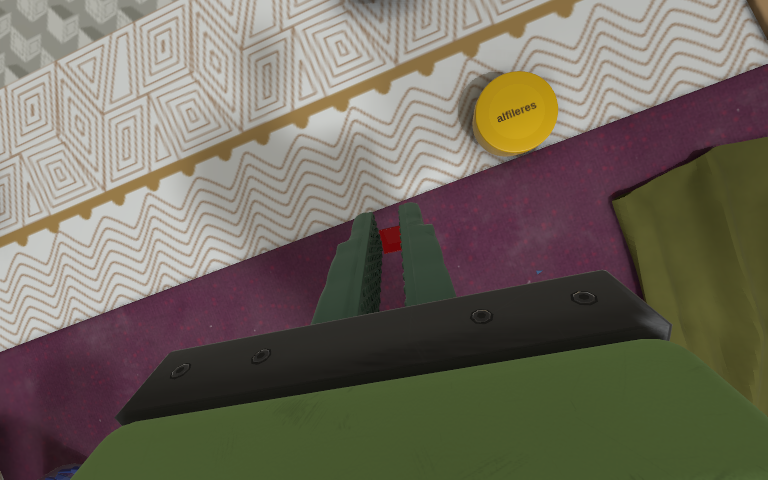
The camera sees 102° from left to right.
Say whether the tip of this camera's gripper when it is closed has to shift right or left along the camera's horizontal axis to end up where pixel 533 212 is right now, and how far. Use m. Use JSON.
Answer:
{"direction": "right", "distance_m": 0.107}

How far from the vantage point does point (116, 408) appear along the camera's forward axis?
28.1 cm

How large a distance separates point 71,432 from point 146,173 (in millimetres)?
248

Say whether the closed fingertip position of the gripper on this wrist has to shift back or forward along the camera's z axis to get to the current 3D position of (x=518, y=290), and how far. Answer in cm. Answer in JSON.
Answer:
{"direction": "back", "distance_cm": 11.4}

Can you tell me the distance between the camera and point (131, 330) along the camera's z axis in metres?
0.275

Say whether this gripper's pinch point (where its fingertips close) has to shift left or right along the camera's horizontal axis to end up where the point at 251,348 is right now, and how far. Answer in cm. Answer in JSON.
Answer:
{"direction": "left", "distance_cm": 3.6}

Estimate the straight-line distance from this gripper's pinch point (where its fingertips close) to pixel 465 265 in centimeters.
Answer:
8.6

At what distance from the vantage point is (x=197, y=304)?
26.7 centimetres

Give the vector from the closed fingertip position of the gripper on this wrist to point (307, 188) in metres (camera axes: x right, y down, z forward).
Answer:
(-0.065, -0.034, 0.069)

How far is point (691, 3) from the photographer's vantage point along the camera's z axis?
8.58 inches

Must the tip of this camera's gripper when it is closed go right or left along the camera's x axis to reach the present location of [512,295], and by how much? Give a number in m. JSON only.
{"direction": "right", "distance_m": 0.025}

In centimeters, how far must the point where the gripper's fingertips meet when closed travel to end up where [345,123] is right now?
11.0

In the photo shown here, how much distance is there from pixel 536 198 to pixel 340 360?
215 millimetres

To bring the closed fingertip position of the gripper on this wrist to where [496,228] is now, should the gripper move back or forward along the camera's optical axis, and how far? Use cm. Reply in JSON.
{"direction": "forward", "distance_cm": 5.2}

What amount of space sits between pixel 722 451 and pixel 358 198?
0.753 ft

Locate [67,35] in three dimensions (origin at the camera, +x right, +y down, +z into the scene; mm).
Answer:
(-270, -174, 269)

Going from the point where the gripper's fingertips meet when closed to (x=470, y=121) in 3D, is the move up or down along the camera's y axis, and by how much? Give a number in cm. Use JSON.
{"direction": "up", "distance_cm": 8.2}

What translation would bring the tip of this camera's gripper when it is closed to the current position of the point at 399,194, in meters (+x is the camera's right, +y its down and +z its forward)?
(0.008, -0.028, 0.061)

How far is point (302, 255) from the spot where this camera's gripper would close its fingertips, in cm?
10.0

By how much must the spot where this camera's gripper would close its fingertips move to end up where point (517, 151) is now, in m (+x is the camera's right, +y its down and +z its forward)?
(0.086, -0.052, 0.026)
